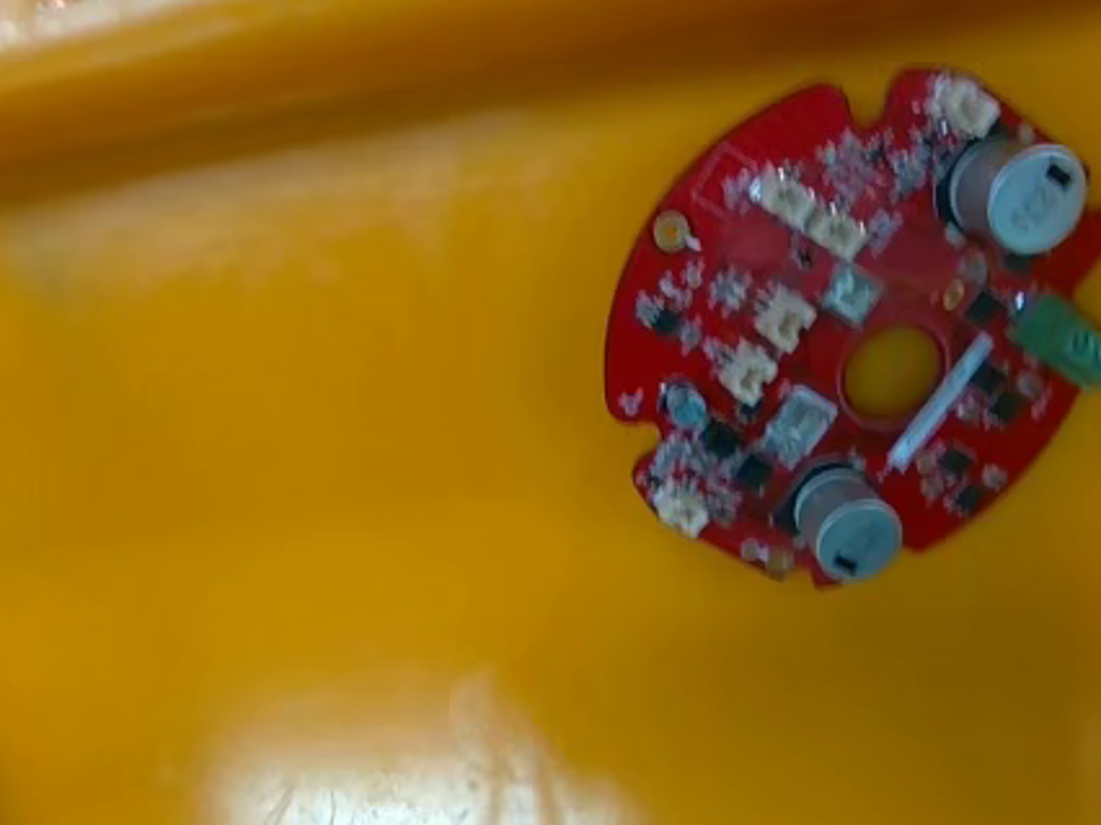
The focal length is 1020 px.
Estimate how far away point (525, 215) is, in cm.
18.5
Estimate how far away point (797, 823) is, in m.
0.236
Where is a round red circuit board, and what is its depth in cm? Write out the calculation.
Location: (859, 329)
Opposite edges: (647, 506), (1056, 141)
Span in the image = √((1056 - 647)² + (506 - 141)²) = 548 px
True span ≈ 8.9 cm
Distance from the camera = focal length · true span / span in the image = 1020 · 8.9 / 548 = 16.6 cm
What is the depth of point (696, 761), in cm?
23.0
